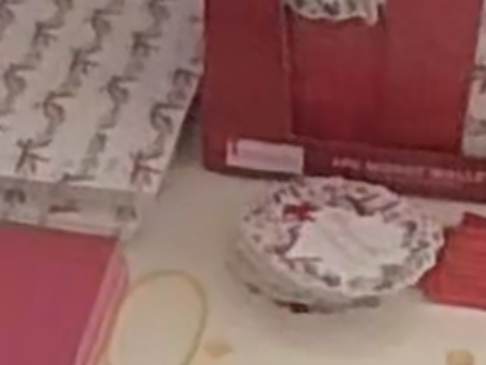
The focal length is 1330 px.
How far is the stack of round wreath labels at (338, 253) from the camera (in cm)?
56.7
